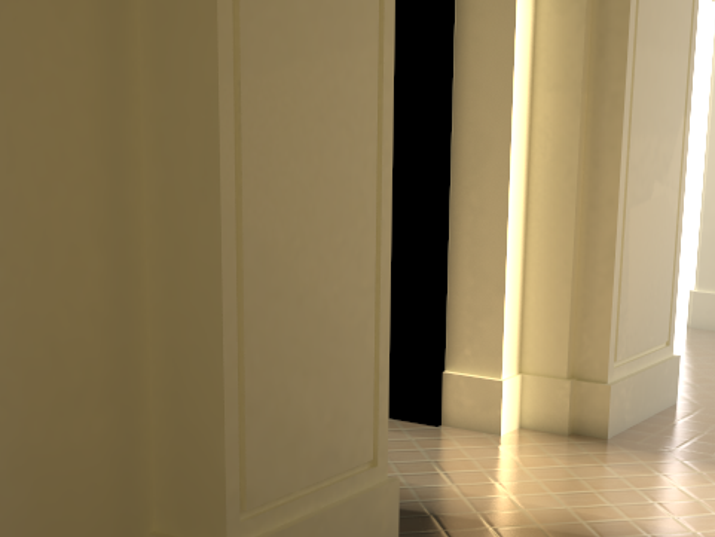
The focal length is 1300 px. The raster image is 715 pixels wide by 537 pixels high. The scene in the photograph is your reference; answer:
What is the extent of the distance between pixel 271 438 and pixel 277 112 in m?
1.54

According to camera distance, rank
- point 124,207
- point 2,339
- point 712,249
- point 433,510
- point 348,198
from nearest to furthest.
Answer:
point 2,339 < point 124,207 < point 348,198 < point 433,510 < point 712,249

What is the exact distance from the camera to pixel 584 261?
983 cm

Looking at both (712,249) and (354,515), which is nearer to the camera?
(354,515)

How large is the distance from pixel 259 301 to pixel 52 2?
5.10 ft

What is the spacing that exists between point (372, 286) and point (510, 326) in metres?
3.15

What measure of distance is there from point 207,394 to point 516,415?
176 inches

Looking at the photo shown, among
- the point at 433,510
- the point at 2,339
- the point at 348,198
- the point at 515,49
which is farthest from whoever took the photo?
the point at 515,49

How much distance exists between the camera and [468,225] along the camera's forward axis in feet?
32.5

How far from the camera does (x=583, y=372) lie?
993 cm

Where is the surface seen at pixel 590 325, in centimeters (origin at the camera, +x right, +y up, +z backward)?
(178, -43, -985)

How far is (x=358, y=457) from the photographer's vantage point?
23.0 ft

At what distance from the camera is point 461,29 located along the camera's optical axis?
9.80 m

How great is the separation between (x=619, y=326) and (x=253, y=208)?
4.58m

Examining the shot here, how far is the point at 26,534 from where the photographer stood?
5692mm

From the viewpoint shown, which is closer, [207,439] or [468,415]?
[207,439]

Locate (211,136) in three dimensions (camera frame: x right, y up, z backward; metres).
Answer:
(-0.63, 0.57, -5.90)

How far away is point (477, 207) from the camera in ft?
32.3

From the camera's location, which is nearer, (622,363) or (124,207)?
(124,207)

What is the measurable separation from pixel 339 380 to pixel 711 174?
887 cm

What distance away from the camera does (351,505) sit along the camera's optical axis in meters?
6.90

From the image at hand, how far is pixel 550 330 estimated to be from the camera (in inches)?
391

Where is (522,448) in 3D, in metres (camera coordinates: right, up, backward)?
(1.22, -1.33, -9.52)
